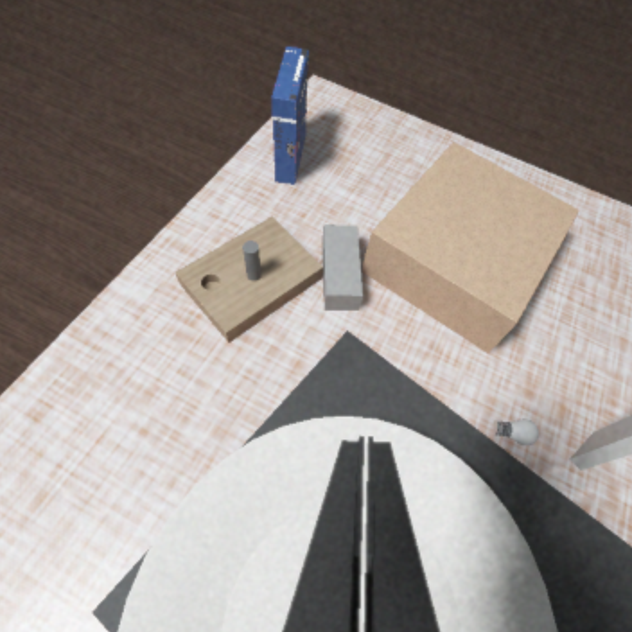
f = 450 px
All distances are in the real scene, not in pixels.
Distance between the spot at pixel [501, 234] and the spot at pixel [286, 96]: 9.0 inches
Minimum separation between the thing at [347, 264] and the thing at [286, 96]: 3.2 inches
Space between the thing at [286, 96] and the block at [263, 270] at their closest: 2.5 inches
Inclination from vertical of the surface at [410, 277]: 0°
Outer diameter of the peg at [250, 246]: 0.5 inches
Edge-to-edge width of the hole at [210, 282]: 0.6 inches
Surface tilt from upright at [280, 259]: 90°
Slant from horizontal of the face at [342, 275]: 0°
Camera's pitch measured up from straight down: 28°
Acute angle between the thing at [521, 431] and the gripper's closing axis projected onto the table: 4°
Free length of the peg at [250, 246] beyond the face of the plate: 1.7 inches
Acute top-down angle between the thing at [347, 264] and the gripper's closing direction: 85°
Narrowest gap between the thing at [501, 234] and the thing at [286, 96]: 4.7 inches
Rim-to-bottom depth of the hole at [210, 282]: 0.5 inches
